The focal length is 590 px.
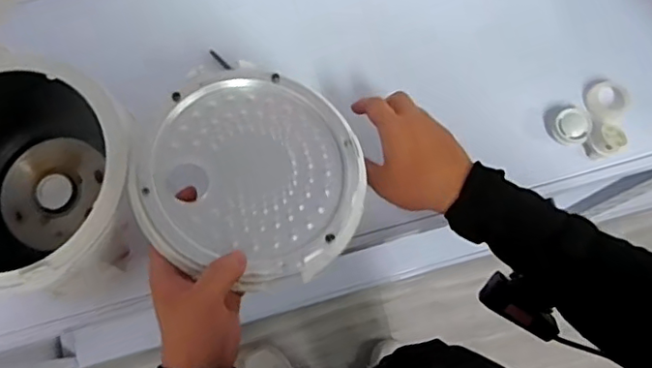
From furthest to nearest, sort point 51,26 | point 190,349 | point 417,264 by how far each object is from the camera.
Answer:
point 417,264
point 51,26
point 190,349

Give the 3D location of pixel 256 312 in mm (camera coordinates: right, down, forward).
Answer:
(-176, 325, 1499)

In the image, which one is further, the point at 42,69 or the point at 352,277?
the point at 352,277

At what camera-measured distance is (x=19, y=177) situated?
1.930 feet

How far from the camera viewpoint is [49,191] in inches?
23.14

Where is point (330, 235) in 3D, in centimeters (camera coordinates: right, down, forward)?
(0.4, 4.4, 49.9)

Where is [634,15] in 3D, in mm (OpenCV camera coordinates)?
(376, -205, 721)

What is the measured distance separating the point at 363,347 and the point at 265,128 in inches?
44.49

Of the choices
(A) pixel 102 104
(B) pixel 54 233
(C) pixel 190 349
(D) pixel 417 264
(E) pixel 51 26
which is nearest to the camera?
(C) pixel 190 349

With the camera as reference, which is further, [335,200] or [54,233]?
[54,233]

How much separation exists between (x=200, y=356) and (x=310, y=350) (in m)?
1.129

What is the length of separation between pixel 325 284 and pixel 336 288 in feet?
0.100

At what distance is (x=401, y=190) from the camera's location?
54.0cm

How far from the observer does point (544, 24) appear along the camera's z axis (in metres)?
0.764

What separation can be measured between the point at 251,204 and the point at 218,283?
0.252 feet

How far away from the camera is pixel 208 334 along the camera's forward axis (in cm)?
44.8

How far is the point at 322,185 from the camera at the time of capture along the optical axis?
52.0cm

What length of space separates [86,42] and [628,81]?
66.3 cm

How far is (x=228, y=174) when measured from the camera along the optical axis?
1.640 feet

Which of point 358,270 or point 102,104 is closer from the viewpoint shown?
point 102,104

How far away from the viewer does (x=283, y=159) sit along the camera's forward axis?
0.519 metres

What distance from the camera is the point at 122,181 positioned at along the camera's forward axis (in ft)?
1.609

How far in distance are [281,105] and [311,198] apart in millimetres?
90
